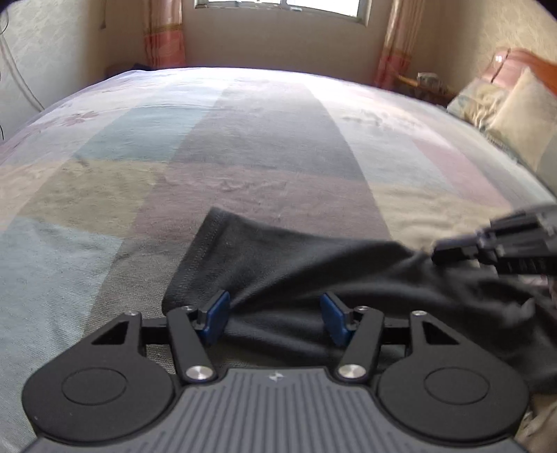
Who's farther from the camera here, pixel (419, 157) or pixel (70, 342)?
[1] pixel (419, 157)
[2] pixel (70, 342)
1
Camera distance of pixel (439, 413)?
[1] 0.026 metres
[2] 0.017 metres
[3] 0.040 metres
3
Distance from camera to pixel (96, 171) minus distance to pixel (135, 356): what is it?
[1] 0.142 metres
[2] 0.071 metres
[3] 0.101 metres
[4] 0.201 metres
4
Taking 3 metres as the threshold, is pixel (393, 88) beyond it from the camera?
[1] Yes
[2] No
2
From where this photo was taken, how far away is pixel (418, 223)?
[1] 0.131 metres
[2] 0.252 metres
2
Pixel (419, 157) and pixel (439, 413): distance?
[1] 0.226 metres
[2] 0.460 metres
2
